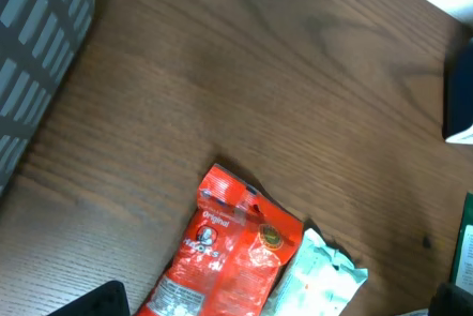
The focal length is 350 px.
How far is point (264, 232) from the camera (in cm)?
31.9
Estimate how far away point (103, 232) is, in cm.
30.6
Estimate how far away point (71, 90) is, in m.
0.299
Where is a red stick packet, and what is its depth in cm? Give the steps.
Location: (199, 315)
Edge pixels: (177, 251), (266, 295)
Size in the image = √((266 − 177)² + (295 − 251)²) = 99 px
Physical size ≈ 9.0 cm
Distance from the camera = focal length × physical size ÷ size in the image = 350 × 9.0 ÷ 99 = 31.8 cm
